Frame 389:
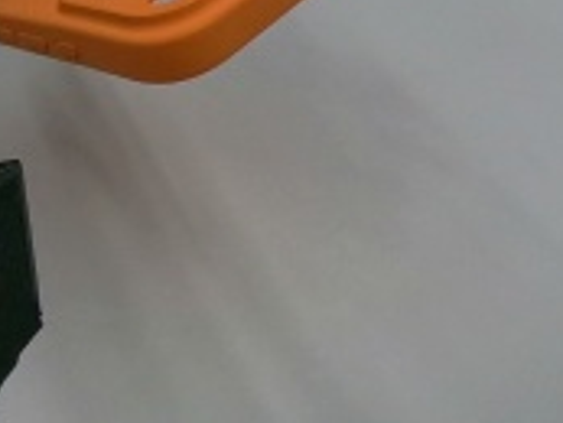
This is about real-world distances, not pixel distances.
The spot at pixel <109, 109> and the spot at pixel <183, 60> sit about 6.3 in from each other.
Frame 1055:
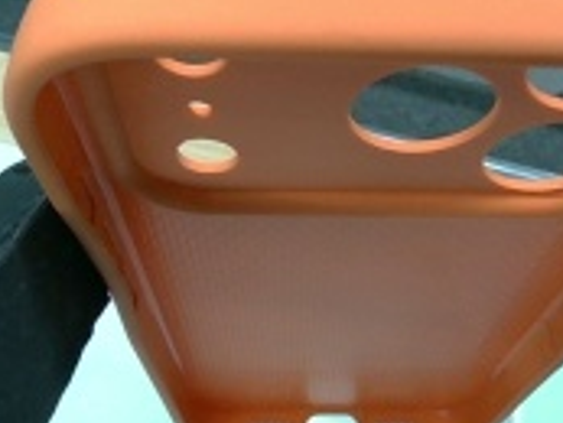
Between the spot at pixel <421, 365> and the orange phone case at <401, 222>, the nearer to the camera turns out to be the orange phone case at <401, 222>.
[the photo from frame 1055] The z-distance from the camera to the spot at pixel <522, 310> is 4.5 in.
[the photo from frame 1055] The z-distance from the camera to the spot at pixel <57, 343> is 3.4 in.
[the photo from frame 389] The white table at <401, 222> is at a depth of 10.4 in.
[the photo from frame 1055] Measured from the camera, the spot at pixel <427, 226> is 3.4 in away.
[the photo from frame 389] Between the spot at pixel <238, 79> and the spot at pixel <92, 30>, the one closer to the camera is the spot at pixel <92, 30>.
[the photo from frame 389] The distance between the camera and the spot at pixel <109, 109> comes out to 11.6 in.
